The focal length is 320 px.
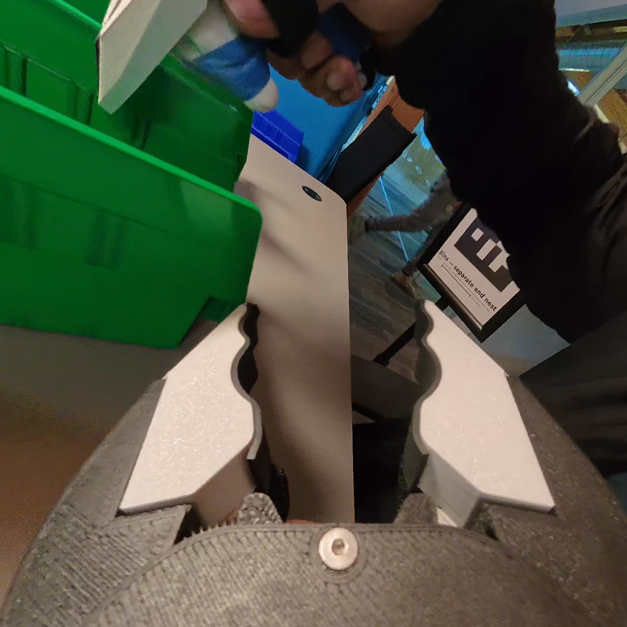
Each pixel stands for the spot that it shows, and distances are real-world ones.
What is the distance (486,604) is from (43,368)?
0.569 feet

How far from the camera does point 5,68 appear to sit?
166mm

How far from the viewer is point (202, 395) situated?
0.281 feet

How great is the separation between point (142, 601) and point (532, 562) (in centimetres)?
6.0

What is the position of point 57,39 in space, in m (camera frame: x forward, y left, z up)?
(0.159, 0.111, 0.119)

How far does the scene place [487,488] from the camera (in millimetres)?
58

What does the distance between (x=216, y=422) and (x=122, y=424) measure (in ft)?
0.074

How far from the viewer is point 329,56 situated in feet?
0.621

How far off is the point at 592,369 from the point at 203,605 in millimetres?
297

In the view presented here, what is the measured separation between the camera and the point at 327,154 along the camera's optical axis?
755mm

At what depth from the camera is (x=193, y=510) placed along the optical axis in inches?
2.39

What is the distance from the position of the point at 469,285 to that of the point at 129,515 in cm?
69.0

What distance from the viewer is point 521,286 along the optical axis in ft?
1.165

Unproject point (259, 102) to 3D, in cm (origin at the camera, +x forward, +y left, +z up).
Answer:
(17.6, 2.6, 10.8)

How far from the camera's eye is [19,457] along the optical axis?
4.71 inches

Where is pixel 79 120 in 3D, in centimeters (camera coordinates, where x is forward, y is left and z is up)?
(18.7, 12.2, 10.1)

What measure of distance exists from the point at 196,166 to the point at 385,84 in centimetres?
180.0

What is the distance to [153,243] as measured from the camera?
0.409 feet
